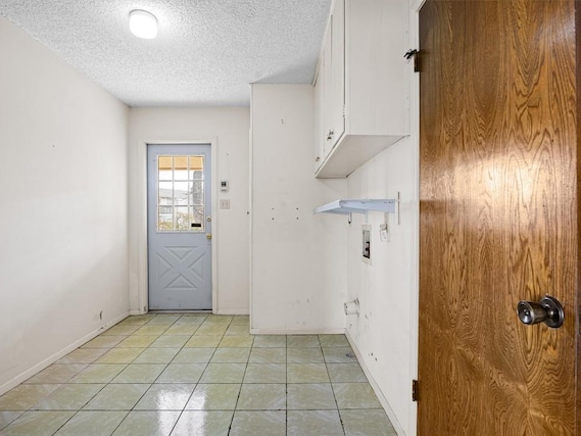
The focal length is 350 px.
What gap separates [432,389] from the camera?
1.40 metres

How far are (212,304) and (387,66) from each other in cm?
326

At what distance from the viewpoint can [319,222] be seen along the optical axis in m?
3.34

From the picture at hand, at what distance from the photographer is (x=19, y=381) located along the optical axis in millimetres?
2345

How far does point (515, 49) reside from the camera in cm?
90

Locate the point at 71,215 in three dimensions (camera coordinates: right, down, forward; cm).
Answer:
(-185, -2, 296)

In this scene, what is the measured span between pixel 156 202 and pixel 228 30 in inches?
92.6

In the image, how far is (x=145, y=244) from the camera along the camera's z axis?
4058mm

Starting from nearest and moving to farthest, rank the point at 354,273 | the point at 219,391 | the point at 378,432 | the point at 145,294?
the point at 378,432 < the point at 219,391 < the point at 354,273 < the point at 145,294

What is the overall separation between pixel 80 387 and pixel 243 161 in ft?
8.49

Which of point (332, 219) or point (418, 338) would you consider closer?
point (418, 338)

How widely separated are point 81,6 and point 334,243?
102 inches

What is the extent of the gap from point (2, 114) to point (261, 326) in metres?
2.54

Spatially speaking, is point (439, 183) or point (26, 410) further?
point (26, 410)

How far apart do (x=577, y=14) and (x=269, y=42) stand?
2.19 meters

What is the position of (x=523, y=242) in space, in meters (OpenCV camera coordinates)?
(0.59, 0.06, 0.87)

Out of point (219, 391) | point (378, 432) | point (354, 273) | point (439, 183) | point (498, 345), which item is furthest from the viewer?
point (354, 273)

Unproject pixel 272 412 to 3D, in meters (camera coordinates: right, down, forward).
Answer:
(-0.10, 1.11, 1.98)

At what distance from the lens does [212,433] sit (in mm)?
1794

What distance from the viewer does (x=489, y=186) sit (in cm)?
101

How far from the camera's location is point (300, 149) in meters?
3.32

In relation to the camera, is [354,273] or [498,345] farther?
[354,273]

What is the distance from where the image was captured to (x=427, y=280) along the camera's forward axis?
146cm
